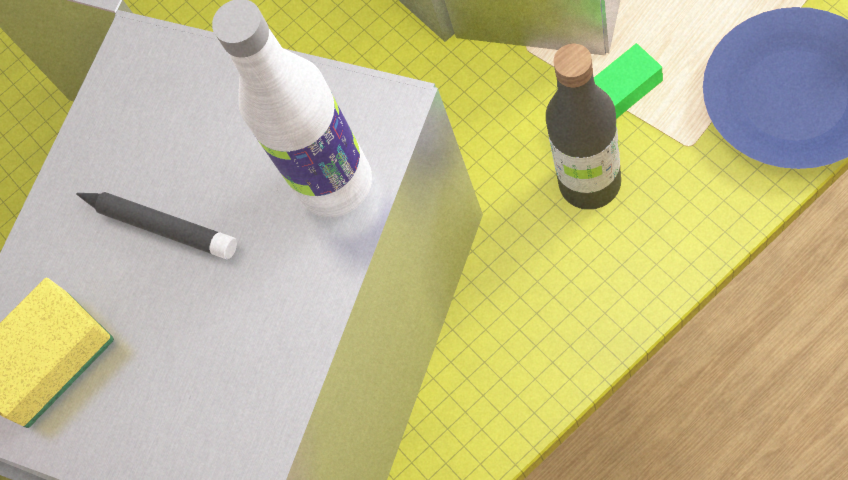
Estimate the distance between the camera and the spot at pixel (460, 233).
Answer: 1.122 m
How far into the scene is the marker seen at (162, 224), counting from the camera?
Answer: 0.930 m
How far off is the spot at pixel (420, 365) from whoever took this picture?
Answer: 1.110 m
